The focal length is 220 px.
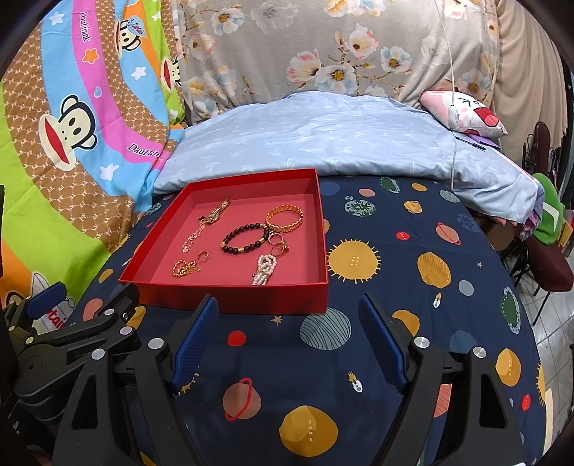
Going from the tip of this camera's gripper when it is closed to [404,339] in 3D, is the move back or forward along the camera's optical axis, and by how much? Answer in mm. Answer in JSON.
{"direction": "back", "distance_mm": 53}

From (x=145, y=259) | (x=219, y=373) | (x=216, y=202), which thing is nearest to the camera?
(x=219, y=373)

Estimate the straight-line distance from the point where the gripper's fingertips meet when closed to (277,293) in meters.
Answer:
0.066

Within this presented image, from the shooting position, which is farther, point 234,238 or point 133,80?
point 133,80

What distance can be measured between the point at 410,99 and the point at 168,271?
127.9cm

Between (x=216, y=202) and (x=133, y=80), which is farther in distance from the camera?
(x=133, y=80)

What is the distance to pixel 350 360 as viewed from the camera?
17.5 centimetres

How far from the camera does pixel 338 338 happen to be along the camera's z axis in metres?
0.193

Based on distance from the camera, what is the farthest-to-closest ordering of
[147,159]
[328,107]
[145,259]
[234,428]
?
[328,107] > [147,159] > [145,259] > [234,428]

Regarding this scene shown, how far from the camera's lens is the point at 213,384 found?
16.7 centimetres

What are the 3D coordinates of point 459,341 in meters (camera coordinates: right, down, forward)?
(0.176, 0.103, 0.161)

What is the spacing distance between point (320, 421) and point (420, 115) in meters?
1.180

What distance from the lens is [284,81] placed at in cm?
93.1

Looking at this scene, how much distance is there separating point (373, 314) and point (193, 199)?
390 mm

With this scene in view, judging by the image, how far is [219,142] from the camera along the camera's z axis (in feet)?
1.932

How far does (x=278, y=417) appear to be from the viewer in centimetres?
14.2

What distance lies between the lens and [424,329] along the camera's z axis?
0.597 ft

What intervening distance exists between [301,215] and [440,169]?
1.132 feet

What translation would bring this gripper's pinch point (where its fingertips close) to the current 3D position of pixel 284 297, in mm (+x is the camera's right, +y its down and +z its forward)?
(-5, 14, 67)

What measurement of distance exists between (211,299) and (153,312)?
0.600ft

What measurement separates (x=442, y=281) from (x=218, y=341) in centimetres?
26.5

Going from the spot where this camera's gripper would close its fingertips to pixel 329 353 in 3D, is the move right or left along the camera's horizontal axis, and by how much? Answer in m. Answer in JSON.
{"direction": "right", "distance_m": 0.037}

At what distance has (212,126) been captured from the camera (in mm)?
823

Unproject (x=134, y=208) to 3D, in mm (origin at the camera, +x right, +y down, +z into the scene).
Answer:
(-343, -73, 408)

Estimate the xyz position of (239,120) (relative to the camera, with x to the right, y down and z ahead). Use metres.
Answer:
(-0.209, -0.514, 0.836)

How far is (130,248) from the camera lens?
33.9 centimetres

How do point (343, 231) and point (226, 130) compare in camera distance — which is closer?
point (343, 231)
